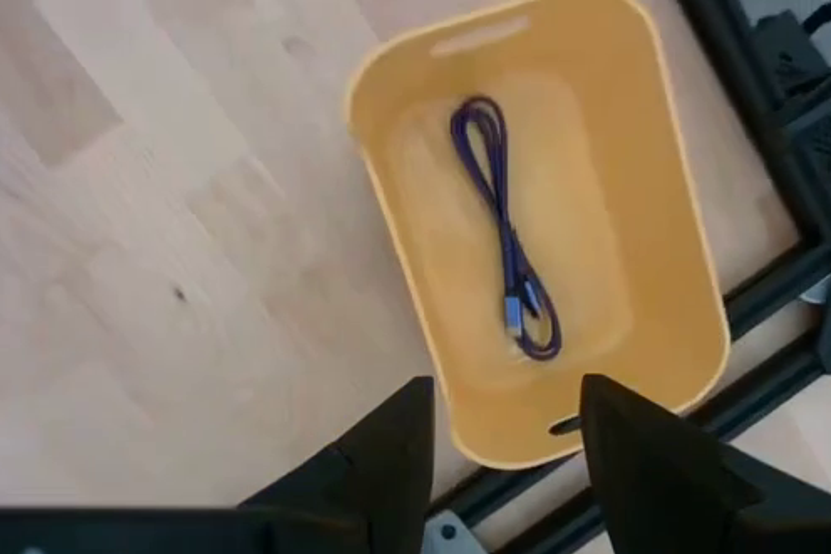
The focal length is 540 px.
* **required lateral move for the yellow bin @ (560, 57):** right
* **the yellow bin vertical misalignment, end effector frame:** up: 8 cm
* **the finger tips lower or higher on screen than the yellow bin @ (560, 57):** lower
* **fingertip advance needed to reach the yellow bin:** 22 cm
